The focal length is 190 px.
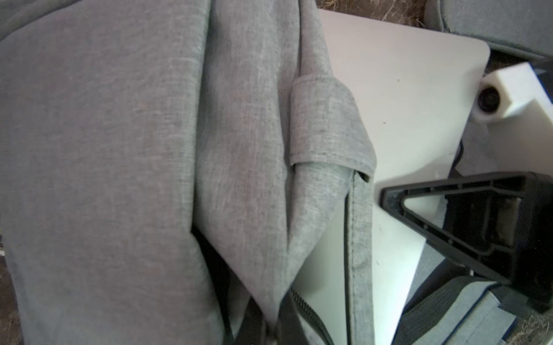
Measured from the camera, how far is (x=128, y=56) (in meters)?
0.098

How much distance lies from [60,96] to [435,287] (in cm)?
38.4

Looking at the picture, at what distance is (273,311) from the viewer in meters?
0.070

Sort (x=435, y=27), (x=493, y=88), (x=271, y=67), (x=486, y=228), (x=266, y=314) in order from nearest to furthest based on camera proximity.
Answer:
(x=266, y=314) → (x=271, y=67) → (x=486, y=228) → (x=493, y=88) → (x=435, y=27)

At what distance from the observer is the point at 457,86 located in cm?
14.7

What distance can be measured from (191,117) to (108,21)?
85mm

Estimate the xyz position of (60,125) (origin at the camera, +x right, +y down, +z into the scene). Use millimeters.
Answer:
(-117, -24, 106)

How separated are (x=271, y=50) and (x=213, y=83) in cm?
3.3

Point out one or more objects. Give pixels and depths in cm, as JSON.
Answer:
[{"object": "laptop", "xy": [404, 98], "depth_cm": 14.9}]

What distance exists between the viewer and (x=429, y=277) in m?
0.233

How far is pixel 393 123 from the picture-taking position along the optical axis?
14.8 cm

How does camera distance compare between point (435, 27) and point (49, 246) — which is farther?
point (435, 27)

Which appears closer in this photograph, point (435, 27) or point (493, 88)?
point (493, 88)

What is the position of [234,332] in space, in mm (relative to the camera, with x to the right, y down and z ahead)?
(-20, 80, 103)

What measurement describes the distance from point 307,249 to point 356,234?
0.030 metres

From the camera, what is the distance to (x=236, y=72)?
89mm

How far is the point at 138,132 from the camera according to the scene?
0.087 m

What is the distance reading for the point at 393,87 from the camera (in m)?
0.150
